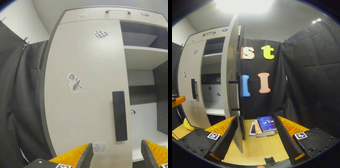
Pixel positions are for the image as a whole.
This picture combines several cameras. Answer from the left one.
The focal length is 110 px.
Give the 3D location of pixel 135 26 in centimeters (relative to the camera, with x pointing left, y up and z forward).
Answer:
(-21.4, 32.7, 38.2)

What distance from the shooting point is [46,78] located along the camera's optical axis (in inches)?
13.15

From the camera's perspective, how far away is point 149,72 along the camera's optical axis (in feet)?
1.800

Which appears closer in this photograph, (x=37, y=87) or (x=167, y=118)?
(x=167, y=118)

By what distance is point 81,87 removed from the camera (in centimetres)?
30.7

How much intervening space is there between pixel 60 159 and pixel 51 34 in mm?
469

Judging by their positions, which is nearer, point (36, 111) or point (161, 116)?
point (161, 116)

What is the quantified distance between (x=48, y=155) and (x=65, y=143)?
2.935 feet

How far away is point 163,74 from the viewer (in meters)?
0.409

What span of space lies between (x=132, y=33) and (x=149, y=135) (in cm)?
67.9

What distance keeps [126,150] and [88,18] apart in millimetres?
605

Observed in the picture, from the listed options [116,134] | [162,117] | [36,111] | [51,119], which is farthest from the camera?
[36,111]

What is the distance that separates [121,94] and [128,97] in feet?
0.132

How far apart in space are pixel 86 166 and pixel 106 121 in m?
0.193

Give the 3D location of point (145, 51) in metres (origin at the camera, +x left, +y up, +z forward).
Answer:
(-0.232, 0.153, 0.336)

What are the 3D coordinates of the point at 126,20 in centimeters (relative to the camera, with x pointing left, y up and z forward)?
(-16.1, 33.3, 35.7)

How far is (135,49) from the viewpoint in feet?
1.101

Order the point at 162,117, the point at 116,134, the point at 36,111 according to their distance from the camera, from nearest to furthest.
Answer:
the point at 116,134
the point at 162,117
the point at 36,111

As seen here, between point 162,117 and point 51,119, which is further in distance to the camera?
point 162,117

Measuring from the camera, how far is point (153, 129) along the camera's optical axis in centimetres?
47.8

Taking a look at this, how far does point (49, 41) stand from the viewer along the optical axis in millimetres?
378

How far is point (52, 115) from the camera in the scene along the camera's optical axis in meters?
0.304

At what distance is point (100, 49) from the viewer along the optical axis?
33.0 cm
